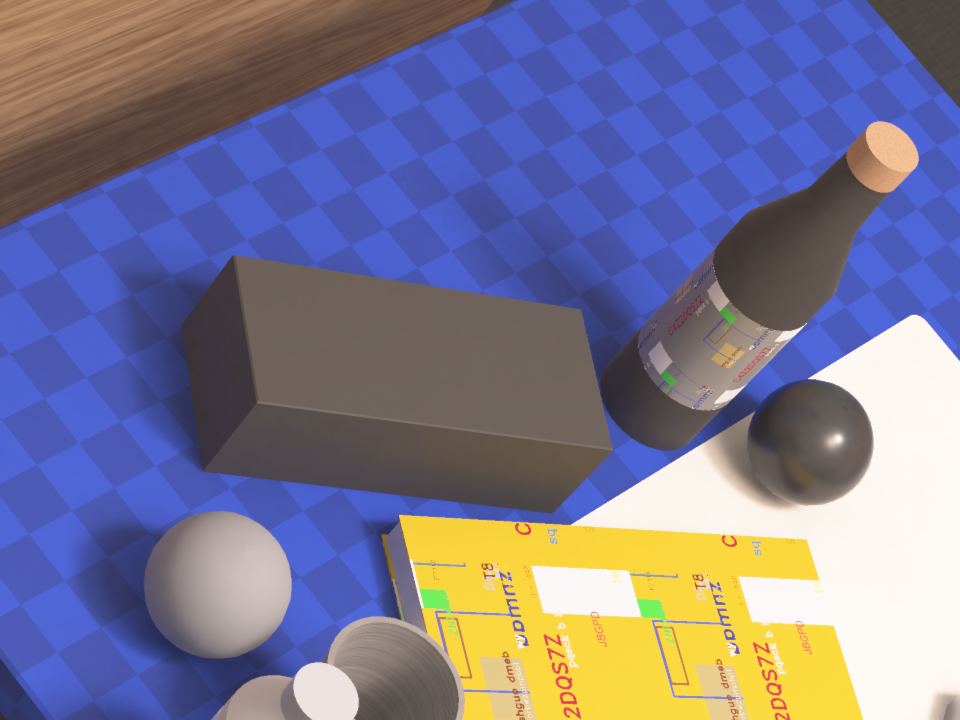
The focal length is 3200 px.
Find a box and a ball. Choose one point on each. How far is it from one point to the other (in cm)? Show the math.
Box: at (392, 387), depth ≈ 152.8 cm
Ball: at (217, 585), depth ≈ 141.7 cm
Offset in the image plane ≈ 11.4 cm
Depth offset = 152.8 - 141.7 = 11.1 cm
Straight-line distance = sqrt(offset in the image plane^2 + depth offset^2) = sqrt(11.4^2 + 11.1^2) = 15.9 cm
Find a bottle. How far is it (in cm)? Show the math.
Position in the image: (749, 296)
Edges: (721, 240), (806, 323)
Span in pixels = sqrt((806 - 721)^2 + (323 - 240)^2) = 119 px
Physical span ≈ 5.9 cm
Depth = focal length * physical span / span in pixels = 3200 * 5.9 / 119 = 158.7 cm
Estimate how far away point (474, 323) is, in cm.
157.8
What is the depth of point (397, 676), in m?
1.446
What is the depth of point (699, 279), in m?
1.616
